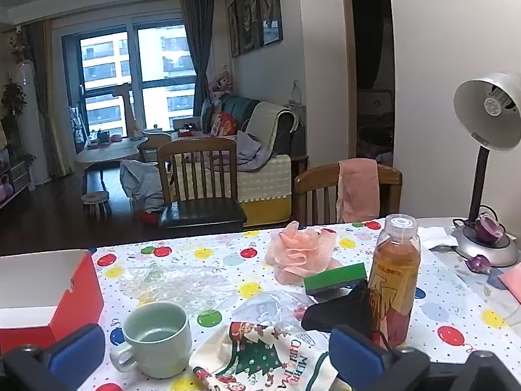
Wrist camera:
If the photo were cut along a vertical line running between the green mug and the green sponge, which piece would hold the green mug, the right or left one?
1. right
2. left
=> 2
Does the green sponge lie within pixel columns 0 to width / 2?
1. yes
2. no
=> 2
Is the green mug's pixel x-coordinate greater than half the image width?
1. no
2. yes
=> 1
